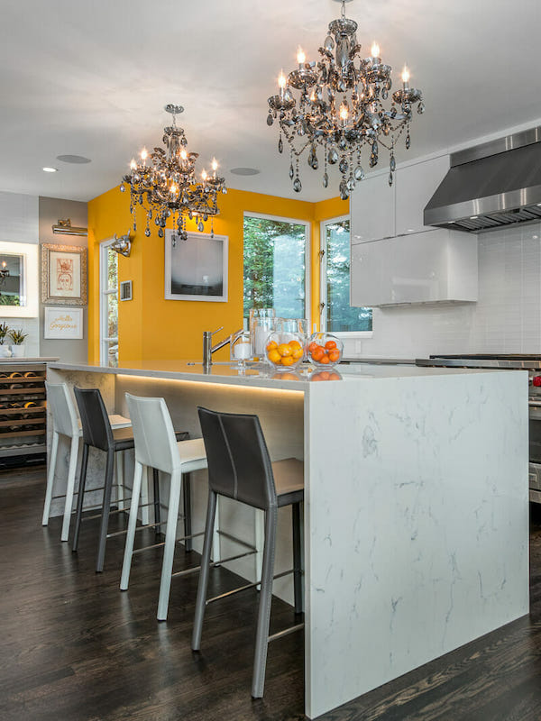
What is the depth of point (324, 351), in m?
2.68
